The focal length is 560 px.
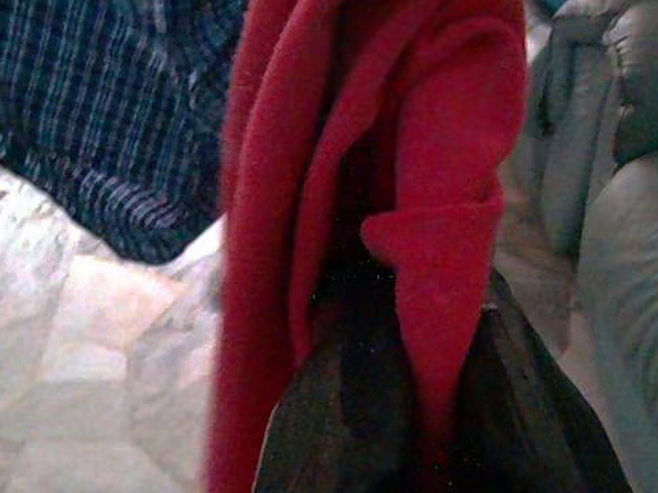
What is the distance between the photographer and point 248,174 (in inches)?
2.97

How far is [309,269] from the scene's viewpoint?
77mm

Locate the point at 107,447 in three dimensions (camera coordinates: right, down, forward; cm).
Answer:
(-31.4, 28.6, 80.5)

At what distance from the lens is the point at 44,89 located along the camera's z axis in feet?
1.53

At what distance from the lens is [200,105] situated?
544 mm

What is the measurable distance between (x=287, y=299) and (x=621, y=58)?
0.66 meters

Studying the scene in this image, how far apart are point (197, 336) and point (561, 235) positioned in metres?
0.62

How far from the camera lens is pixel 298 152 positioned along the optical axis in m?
0.07

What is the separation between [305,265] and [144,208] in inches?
19.18

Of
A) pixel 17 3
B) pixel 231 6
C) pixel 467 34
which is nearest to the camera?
pixel 467 34

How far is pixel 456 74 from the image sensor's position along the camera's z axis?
0.217 ft

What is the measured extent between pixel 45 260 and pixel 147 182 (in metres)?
0.71

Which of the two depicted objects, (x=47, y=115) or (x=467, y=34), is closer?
(x=467, y=34)

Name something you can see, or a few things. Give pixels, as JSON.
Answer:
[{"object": "red cloth", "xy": [383, 170]}]

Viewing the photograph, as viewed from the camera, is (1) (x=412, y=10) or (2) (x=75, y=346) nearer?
(1) (x=412, y=10)

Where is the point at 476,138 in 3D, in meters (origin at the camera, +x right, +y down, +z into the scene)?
(0.018, -0.013, 0.065)

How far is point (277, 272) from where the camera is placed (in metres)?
0.08

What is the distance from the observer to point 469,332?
6.2 centimetres
